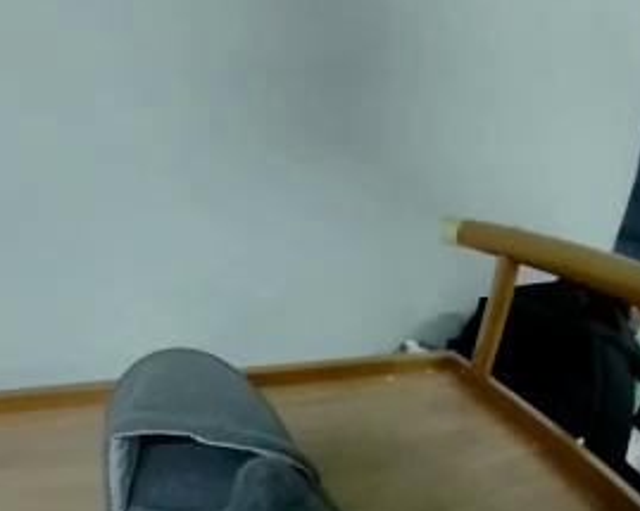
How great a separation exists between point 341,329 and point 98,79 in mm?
449

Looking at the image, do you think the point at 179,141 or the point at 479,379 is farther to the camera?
the point at 179,141

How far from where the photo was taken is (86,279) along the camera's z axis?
0.375 m

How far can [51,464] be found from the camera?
0.164 m

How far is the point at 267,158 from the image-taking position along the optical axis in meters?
0.433

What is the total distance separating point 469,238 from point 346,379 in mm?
173

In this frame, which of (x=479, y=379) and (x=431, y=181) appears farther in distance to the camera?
(x=431, y=181)

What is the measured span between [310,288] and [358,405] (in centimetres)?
24.6

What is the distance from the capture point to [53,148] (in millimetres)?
333

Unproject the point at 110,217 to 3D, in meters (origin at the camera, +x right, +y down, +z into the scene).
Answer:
(-0.232, -0.055, 0.374)

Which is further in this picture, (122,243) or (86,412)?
(122,243)

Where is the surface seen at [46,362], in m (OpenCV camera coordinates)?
(-0.355, 0.119, 0.368)

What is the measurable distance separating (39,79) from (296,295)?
0.402m

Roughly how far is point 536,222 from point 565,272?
1.442ft

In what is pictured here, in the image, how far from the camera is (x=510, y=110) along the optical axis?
21.23 inches

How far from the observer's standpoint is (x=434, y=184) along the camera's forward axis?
0.527 metres

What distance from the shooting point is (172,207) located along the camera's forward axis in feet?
1.320

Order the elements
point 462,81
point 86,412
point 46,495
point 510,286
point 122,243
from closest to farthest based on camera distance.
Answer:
point 46,495 → point 86,412 → point 510,286 → point 122,243 → point 462,81

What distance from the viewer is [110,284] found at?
0.389 meters

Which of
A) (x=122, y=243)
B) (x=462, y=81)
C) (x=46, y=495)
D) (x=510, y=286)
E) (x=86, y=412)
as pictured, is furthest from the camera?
(x=462, y=81)

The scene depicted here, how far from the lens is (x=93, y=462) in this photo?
17.4 centimetres

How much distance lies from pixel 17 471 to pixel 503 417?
375 millimetres

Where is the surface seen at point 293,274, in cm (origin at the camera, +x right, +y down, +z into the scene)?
(-3.4, 2.5, 48.5)
